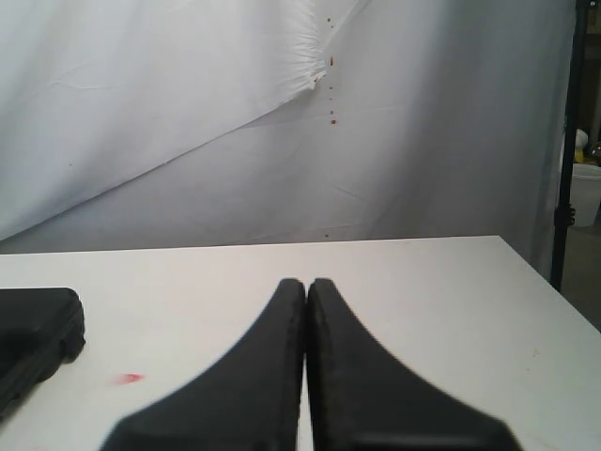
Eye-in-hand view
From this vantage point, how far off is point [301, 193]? 38.4 inches
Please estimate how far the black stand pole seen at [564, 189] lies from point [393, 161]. 13.4 inches
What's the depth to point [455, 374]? 17.2 inches
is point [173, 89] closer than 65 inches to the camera yes
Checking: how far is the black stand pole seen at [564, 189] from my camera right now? 36.7 inches
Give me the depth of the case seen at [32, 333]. 16.8 inches
